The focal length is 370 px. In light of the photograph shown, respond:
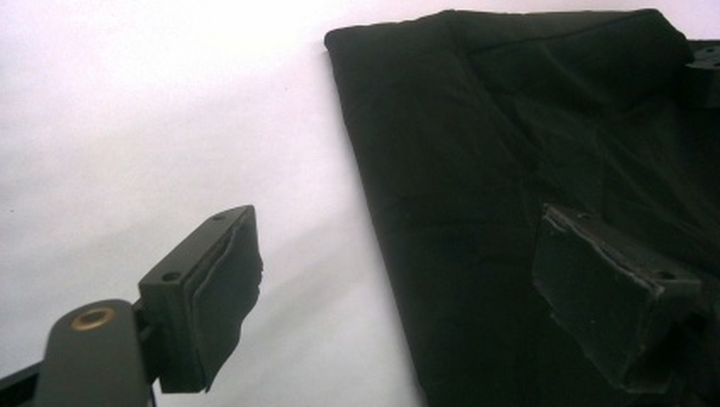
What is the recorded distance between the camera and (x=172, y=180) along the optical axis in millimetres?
150

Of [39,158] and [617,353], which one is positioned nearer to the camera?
[617,353]

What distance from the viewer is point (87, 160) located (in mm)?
146

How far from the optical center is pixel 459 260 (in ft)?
0.482

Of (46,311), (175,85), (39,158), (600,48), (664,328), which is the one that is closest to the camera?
(664,328)

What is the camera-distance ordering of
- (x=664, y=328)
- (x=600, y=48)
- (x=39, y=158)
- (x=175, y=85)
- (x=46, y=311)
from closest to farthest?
1. (x=664, y=328)
2. (x=46, y=311)
3. (x=39, y=158)
4. (x=175, y=85)
5. (x=600, y=48)

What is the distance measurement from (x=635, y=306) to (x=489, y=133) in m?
0.132

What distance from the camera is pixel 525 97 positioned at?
0.649 ft

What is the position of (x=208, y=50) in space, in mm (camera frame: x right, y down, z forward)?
(-76, -77, 184)

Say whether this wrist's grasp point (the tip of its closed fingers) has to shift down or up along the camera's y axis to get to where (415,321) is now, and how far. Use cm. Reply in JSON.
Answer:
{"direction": "down", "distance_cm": 3.6}

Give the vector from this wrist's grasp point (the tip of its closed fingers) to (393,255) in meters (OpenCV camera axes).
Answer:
(0.004, 0.014, 0.038)

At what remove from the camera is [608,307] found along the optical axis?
6.8 centimetres

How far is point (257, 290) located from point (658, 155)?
227mm

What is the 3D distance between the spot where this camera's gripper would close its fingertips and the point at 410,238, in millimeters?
39

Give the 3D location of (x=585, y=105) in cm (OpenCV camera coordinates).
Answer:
(12.5, -5.5, 20.4)

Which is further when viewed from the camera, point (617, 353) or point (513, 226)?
point (513, 226)

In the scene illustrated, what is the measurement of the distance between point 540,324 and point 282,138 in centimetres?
13.3

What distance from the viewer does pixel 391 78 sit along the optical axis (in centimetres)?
18.1

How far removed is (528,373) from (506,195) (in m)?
0.077

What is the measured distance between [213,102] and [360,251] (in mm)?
98

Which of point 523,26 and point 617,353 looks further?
point 523,26

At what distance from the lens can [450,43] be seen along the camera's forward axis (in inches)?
7.55

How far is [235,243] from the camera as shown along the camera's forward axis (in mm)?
83

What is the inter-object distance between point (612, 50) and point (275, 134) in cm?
19.1

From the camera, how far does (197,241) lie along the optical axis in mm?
77

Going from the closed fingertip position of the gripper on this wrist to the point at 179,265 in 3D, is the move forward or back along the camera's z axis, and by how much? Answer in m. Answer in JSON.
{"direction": "back", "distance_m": 0.045}

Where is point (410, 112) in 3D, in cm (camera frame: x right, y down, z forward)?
(2.4, -4.4, 17.7)
